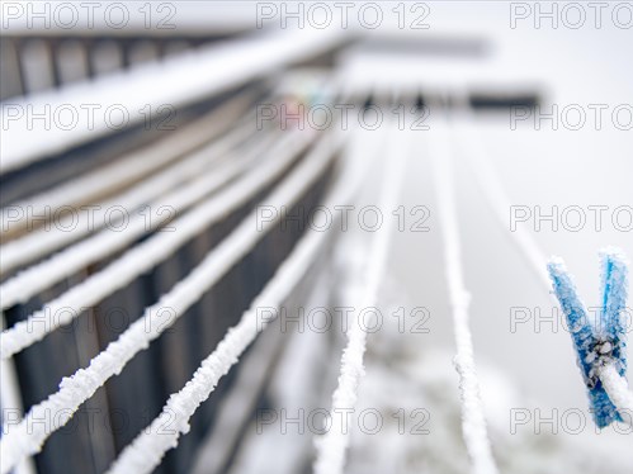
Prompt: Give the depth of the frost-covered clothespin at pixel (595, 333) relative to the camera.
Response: 41 centimetres

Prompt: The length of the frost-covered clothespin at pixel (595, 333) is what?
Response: 7 centimetres

